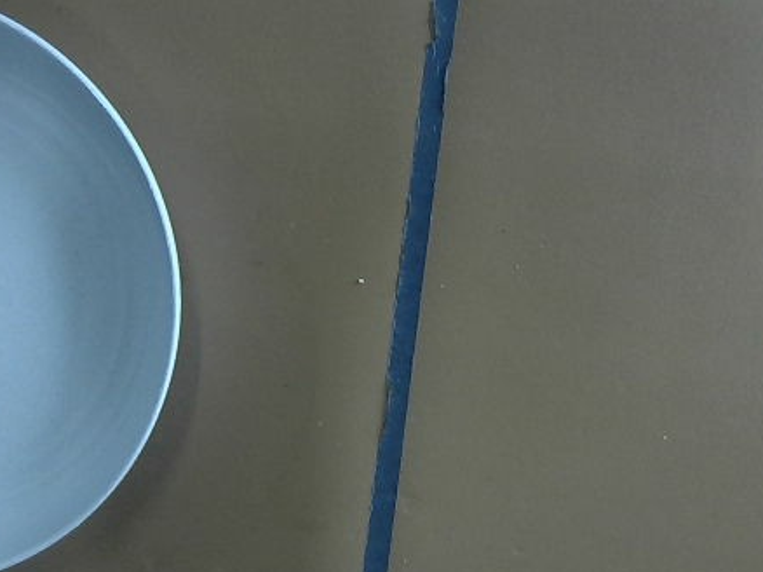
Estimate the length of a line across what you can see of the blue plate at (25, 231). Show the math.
True size ≈ 20.0 cm
Endpoints: (25, 28), (25, 558)
Apparent size = 558 - 28 = 530 px
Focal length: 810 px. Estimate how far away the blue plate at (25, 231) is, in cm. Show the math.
Distance from the camera = focal length * true size / apparent size = 810 * 20.0 / 530 = 30.6 cm
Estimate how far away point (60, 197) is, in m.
0.316
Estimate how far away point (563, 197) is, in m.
0.317
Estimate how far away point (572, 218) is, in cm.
31.8
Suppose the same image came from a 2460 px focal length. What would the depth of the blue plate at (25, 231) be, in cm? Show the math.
Distance from the camera = focal length * true size / apparent size = 2460 * 20.0 / 530 = 92.8 cm
